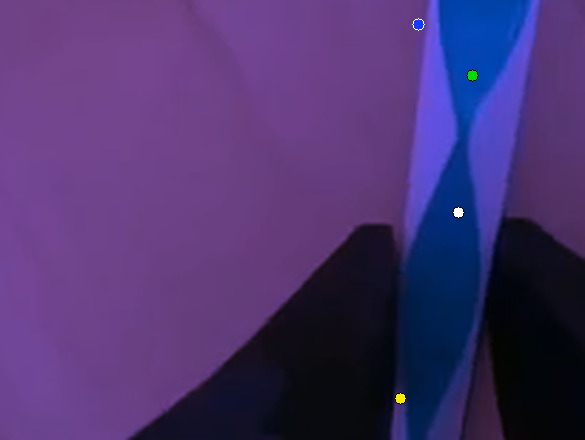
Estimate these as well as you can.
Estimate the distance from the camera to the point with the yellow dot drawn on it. approximately 94 mm
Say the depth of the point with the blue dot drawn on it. approximately 88 mm
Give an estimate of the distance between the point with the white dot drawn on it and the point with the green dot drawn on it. approximately 14 mm
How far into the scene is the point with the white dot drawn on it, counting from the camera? approximately 91 mm
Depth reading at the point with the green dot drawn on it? approximately 88 mm
